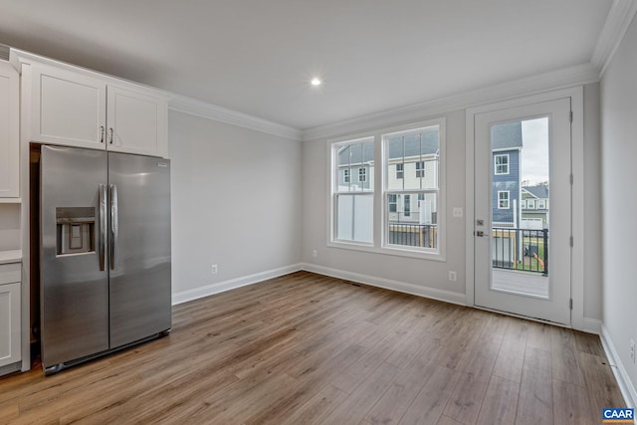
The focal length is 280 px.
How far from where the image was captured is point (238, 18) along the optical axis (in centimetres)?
212

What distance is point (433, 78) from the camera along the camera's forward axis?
313 centimetres

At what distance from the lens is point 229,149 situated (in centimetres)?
427

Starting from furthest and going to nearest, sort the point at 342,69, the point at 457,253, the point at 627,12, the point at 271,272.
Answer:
the point at 271,272
the point at 457,253
the point at 342,69
the point at 627,12

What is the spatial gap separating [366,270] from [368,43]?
3.26 meters

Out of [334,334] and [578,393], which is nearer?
[578,393]

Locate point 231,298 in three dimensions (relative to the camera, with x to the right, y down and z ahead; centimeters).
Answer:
(-121, 119, 392)

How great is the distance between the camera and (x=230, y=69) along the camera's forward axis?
2926mm

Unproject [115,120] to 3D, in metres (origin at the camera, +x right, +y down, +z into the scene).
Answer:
(-1.85, -0.83, 2.58)

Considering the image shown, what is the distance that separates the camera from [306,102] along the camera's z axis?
12.7 ft

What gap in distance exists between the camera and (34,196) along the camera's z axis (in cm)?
251

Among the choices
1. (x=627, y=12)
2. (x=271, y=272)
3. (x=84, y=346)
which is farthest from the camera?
(x=271, y=272)

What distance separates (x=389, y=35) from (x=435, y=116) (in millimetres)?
1841

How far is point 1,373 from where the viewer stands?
2158mm

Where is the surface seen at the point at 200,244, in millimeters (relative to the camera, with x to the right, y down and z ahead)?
(-1645, 444, 3941)

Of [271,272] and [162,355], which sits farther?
[271,272]

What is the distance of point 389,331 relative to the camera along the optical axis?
2938 millimetres

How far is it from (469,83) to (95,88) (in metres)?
3.80

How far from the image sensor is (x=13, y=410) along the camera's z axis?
181 cm

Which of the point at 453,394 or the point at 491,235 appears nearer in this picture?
the point at 453,394

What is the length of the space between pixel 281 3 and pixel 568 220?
342cm

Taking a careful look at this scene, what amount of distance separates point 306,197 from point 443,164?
258cm

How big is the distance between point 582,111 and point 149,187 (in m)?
4.39
